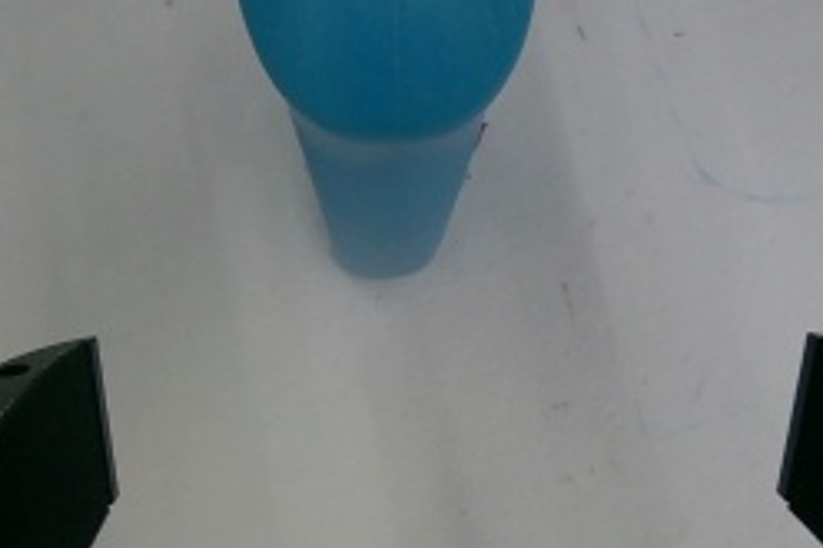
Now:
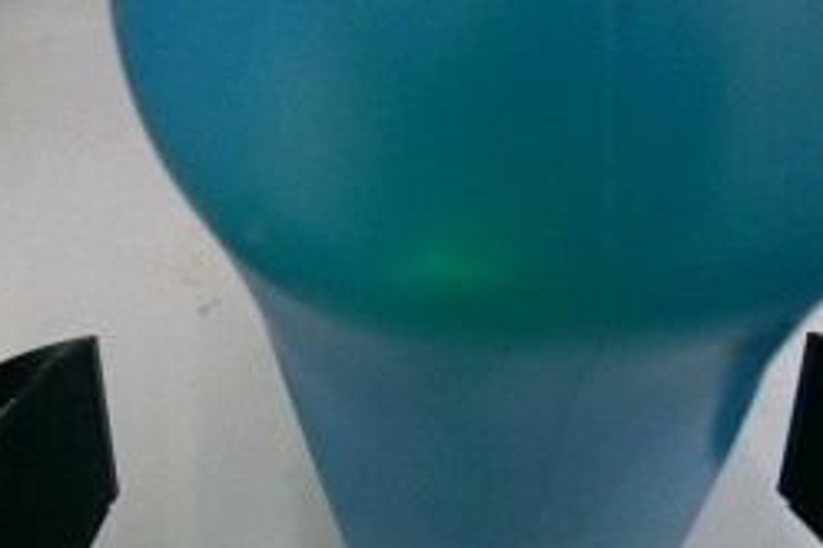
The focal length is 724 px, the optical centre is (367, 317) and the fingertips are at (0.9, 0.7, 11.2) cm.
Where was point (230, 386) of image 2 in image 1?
[201, 70]
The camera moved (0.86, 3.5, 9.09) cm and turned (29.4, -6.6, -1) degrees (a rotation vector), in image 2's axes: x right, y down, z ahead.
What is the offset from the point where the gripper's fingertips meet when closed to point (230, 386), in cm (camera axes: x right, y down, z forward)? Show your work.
Match in image 1: (201, 70)
Lens distortion: small
Without the rotation = (201, 70) rotated by (-29.4, 6.6, 1) degrees = (294, 451)
Disparity in y = 451 − 386 = 65 px
Pixels from centre = 451 − 317 = 134 px
Depth = (focal length × move down − pixels from centre × move ahead) ÷ disparity = (724 × 3.5 − 134 × 9.09) ÷ 65 = (2534 − 1218.06) ÷ 65 = 1315.94 ÷ 65 = 20.2 cm
Right of the camera = (x − centre x) × depth ÷ focal length = (230 − 367) × 20.2 ÷ 724 = -3.8 cm
Down from the camera = (y − centre y) × depth ÷ focal length = (386 − 317) × 20.2 ÷ 724 = 1.9 cm
Offset = (right, down, depth) − fingertips = (-3.8, 1.9, 20.2) − (0.9, 0.7, 11.2) = (-4.7, 1.2, 9.0) cm
Between the fingers? no
